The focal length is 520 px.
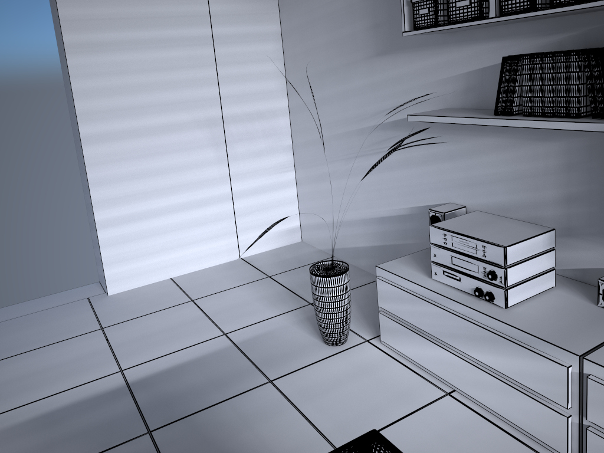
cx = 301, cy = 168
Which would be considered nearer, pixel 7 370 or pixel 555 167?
pixel 555 167

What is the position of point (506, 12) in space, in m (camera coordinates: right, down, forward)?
(0.83, -0.64, 2.11)

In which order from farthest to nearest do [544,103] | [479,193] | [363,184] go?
[363,184] → [479,193] → [544,103]

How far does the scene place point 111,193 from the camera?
12.4 ft

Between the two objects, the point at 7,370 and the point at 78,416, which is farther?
the point at 7,370

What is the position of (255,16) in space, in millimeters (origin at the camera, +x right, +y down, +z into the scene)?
(-372, -1224, 4175)

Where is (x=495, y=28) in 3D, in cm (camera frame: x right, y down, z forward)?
(93, -67, 250)

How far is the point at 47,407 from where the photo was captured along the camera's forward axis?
2550 mm

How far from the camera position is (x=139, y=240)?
391 cm

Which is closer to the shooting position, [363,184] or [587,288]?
[587,288]

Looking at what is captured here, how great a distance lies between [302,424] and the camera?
225cm

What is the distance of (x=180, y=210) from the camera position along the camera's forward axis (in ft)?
13.3

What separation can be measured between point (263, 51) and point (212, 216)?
1399mm

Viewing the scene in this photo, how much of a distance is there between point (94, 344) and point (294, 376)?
1.32 m

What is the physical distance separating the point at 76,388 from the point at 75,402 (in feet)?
0.44

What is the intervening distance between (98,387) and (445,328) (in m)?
1.78

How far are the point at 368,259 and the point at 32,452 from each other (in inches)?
91.7

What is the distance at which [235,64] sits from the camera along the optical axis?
414 centimetres

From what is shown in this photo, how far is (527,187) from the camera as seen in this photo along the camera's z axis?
8.22 feet

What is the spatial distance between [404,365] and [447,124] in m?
1.30

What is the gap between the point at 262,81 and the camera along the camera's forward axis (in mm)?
4272

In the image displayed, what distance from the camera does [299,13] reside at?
4.01 metres

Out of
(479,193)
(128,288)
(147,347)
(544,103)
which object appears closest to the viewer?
(544,103)
